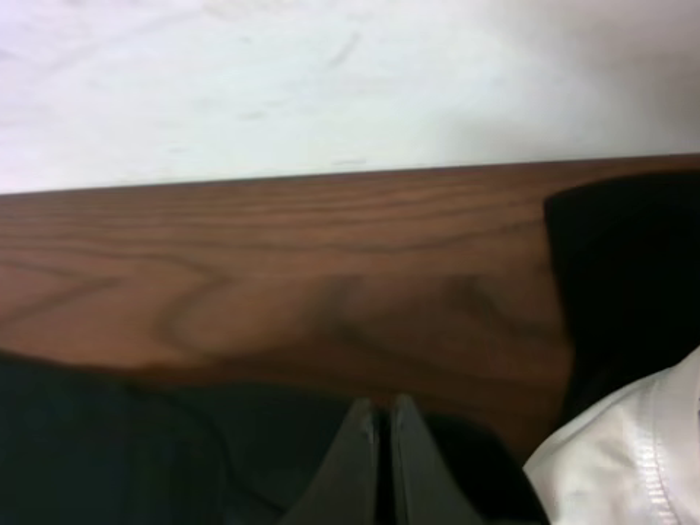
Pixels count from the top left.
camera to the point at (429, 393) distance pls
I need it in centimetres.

The camera is 22.1 centimetres from the point at (429, 393).

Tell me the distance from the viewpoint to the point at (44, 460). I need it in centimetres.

Close to 26.9 centimetres.

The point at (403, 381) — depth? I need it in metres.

Roughly 0.227 metres from the viewpoint.

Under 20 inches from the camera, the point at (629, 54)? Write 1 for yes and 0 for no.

1

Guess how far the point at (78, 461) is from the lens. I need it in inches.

It's 10.3 inches away.

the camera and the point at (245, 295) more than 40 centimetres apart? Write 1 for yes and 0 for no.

0

